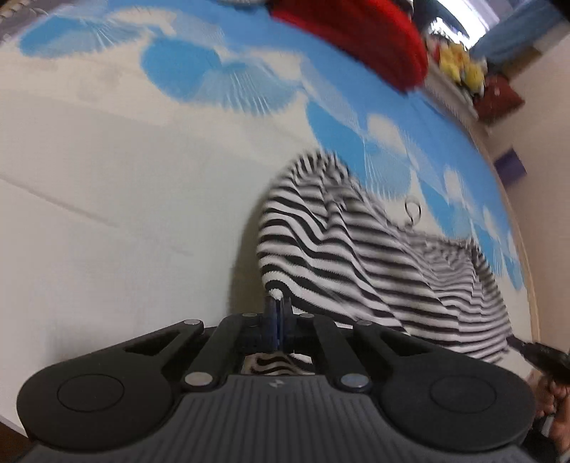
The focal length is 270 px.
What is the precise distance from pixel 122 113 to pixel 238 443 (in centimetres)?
34.4

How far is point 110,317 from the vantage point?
0.182 metres

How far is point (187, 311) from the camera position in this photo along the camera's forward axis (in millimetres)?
217

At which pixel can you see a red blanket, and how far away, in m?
[356,39], 0.643 m

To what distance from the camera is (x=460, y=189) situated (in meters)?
0.691

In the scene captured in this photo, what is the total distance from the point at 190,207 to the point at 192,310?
0.103 meters

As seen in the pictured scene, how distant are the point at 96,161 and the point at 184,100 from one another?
0.494 feet

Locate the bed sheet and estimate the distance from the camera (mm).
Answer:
(107, 214), 212 mm

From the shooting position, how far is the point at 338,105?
499 millimetres

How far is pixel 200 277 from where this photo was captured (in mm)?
235

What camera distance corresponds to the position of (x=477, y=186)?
0.847m

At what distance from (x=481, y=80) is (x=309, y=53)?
1.384 m

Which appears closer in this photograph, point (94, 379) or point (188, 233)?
point (94, 379)

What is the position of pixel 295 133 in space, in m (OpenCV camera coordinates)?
(0.025, -0.160, 0.387)

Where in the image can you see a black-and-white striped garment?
[356,256]

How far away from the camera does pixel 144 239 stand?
223mm

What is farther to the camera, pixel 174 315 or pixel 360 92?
pixel 360 92

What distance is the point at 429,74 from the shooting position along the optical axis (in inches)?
43.49

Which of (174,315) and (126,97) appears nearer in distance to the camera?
(174,315)

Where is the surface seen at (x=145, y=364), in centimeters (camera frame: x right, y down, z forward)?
(-3.7, 3.6, 6.1)
